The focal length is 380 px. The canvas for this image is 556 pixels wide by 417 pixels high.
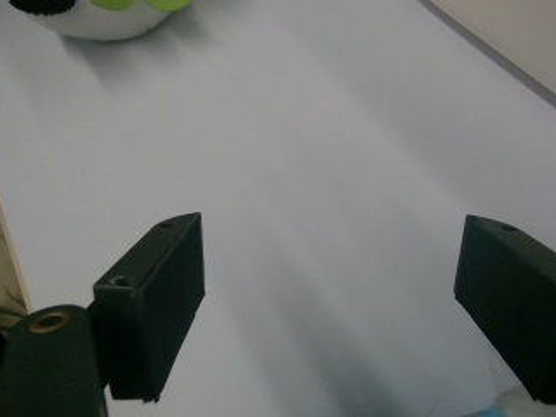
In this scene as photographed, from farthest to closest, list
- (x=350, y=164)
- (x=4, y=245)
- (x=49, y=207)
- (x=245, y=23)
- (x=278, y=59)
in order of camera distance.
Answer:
1. (x=4, y=245)
2. (x=245, y=23)
3. (x=278, y=59)
4. (x=49, y=207)
5. (x=350, y=164)

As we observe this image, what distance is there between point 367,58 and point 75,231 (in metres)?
0.213

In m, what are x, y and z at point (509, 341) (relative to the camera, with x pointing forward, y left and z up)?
(0.079, -0.050, -0.029)

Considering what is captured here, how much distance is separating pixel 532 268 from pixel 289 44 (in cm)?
24.1

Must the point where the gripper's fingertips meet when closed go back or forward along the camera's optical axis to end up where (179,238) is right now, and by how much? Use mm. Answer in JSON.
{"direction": "back", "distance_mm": 25}

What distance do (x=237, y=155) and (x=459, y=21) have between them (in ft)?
0.553

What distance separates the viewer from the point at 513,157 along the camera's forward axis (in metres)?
0.196

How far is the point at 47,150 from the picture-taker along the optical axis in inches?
10.20

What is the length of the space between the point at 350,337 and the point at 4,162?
0.827ft

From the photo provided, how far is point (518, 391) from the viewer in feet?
0.475

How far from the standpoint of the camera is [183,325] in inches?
3.45

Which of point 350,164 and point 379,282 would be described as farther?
point 350,164

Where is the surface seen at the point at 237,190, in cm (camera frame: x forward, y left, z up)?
(21.6, 2.3, 1.0)

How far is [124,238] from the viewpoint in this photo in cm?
21.3

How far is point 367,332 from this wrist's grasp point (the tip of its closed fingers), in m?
0.078

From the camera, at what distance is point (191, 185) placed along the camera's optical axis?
223 mm

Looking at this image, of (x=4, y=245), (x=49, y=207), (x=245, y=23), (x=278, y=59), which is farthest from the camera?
(x=4, y=245)

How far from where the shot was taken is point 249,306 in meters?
0.182

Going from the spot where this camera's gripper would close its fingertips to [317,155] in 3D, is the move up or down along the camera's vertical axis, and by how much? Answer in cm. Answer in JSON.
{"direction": "up", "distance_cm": 3.7}

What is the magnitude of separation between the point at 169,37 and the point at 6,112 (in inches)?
5.21

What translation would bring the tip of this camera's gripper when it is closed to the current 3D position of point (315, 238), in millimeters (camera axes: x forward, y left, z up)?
(81, -6, -9)

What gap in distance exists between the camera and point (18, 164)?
0.843 ft

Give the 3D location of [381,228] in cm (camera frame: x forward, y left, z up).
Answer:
(18.9, -5.3, -1.0)

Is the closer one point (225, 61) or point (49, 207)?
point (49, 207)

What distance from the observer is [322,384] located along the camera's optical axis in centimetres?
15.9

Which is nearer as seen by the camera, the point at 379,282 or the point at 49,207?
the point at 379,282

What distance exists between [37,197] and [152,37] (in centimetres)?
15.1
